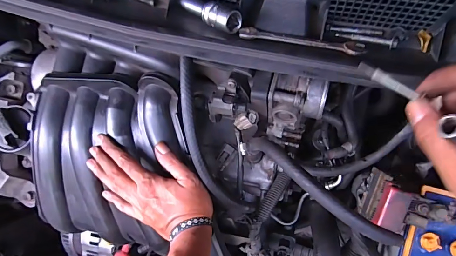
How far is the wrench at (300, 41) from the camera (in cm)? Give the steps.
Edge pixels: (238, 31), (365, 50)
Real span across the view ~ 11.7 cm
Span in the image = sqrt((365 - 238)**2 + (50 - 31)**2) = 128 px
Focal length ~ 320 px
Distance from the camera = focal length * real span / span in the image = 320 * 11.7 / 128 = 29.2 cm
